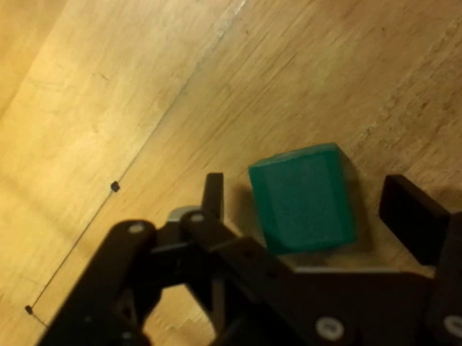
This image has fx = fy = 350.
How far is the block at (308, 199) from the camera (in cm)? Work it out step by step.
Actual span: about 4.3 cm
Edge pixels: (255, 210), (348, 192)
Apparent span = sqrt((348 - 255)^2 + (210 - 192)^2) = 95 px
Depth = focal length * actual span / apparent span = 350 * 4.3 / 95 = 15.8 cm
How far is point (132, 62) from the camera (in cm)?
19.8
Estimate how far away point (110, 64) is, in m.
0.201
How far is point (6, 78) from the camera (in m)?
0.218
